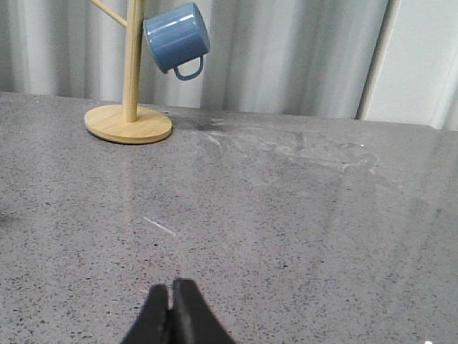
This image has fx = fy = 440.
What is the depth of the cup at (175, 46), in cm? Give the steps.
Actual size ≈ 7.3 cm
Edges: (152, 55), (207, 34)
Apparent size = √((207 - 152)² + (55 - 34)²) = 59 px
Depth = focal length · actual size / apparent size = 440 · 7.3 / 59 = 54.4 cm
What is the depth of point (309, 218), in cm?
44.6
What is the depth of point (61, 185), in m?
0.47
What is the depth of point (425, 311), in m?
0.34
